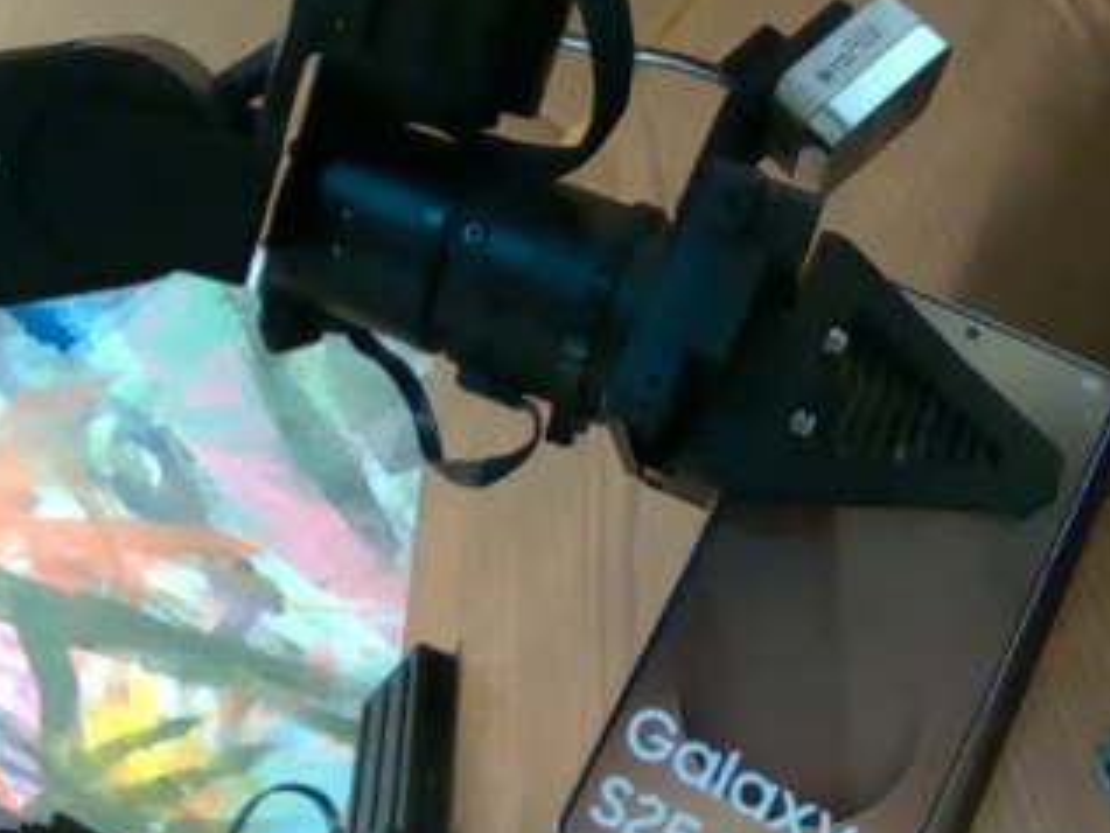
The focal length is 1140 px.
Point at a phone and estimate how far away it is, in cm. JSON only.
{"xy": [775, 803], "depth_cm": 26.4}
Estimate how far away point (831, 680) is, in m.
0.268
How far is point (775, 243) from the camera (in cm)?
25.7
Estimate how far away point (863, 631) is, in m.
0.270
